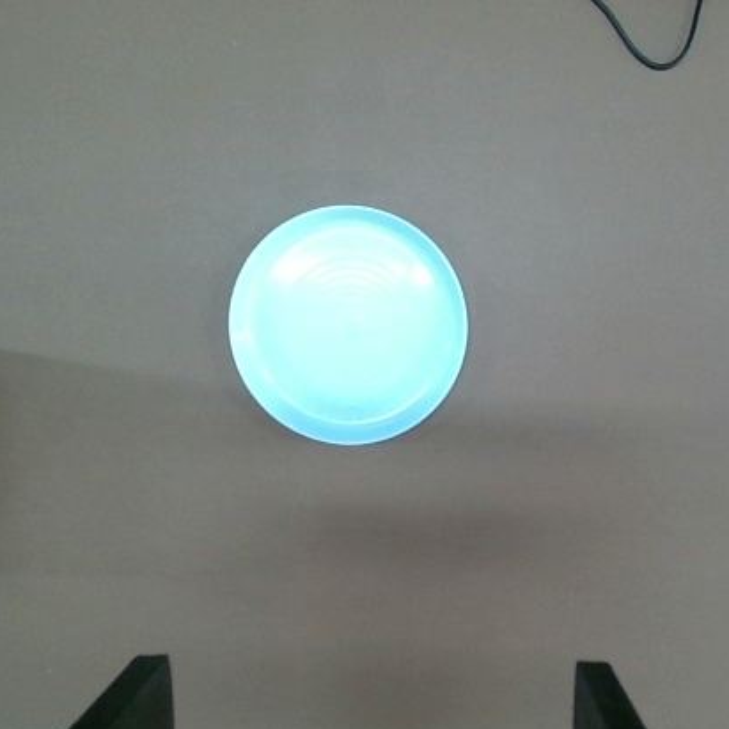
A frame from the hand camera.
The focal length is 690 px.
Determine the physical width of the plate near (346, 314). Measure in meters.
0.19 m
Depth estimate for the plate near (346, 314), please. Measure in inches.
22 in
